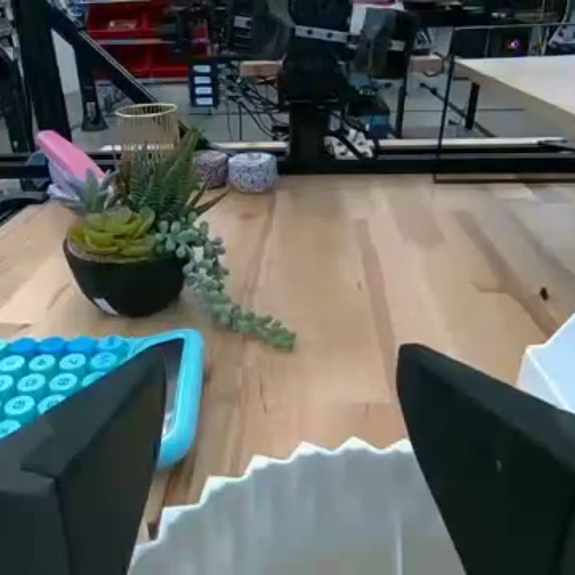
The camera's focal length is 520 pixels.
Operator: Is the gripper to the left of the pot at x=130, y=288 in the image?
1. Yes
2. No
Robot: 2. No
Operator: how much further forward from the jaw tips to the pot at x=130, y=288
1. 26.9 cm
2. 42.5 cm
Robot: 1. 26.9 cm
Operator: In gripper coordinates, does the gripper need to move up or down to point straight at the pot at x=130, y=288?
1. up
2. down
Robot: 2. down
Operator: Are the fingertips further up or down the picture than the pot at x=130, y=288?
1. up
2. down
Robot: 2. down
